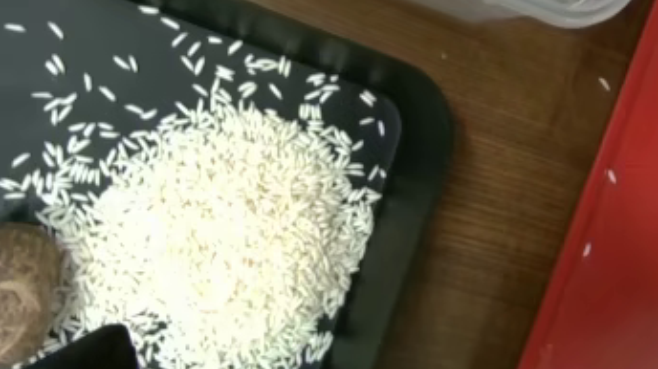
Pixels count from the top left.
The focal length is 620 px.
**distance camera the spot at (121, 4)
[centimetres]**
23.4cm

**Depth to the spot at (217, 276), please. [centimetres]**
25.0cm

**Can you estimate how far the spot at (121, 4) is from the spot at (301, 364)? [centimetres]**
15.2cm

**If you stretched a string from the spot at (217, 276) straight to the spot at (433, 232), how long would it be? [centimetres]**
8.6cm

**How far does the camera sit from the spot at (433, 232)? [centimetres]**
25.8cm

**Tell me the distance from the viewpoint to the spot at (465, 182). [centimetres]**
25.6cm

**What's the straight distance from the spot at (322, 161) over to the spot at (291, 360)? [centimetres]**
8.0cm

